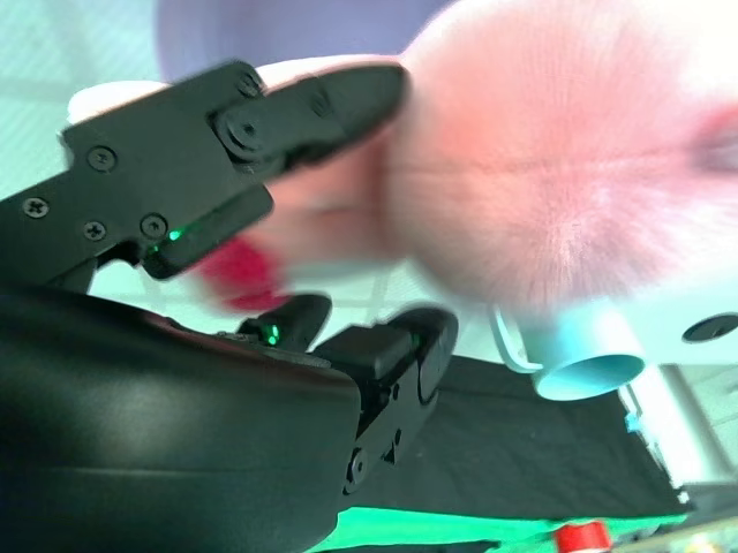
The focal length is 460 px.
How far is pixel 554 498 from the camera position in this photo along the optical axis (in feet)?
2.471

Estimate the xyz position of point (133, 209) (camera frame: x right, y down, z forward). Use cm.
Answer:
(-4.0, -1.2, 7.6)

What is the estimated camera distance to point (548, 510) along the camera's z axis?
74.4cm

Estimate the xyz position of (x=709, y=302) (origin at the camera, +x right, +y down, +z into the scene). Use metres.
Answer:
(0.325, 0.022, 0.433)

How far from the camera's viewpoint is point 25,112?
9.28 inches

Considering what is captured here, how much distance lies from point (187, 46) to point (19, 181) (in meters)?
0.146

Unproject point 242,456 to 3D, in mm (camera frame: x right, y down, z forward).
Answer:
(-19, 27, 68)

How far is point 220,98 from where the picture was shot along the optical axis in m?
0.089

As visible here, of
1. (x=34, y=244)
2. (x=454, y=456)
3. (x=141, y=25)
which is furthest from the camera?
(x=454, y=456)

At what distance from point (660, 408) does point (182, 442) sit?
1793 mm

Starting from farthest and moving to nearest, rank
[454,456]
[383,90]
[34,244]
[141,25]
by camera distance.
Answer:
[454,456] > [141,25] > [383,90] > [34,244]

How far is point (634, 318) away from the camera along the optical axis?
444 mm

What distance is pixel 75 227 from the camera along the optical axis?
7.1 centimetres

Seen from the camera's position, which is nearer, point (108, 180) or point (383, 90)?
point (108, 180)

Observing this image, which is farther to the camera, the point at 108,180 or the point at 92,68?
the point at 92,68

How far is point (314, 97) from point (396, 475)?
71.0 cm

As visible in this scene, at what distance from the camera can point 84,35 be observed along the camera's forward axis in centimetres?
20.9

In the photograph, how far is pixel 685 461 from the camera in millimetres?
1487

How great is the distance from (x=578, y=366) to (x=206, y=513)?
0.322m

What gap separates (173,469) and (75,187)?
1.84 inches

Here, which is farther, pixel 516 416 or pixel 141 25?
pixel 516 416

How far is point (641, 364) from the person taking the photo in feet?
1.021

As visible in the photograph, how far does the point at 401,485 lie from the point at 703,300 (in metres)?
0.496
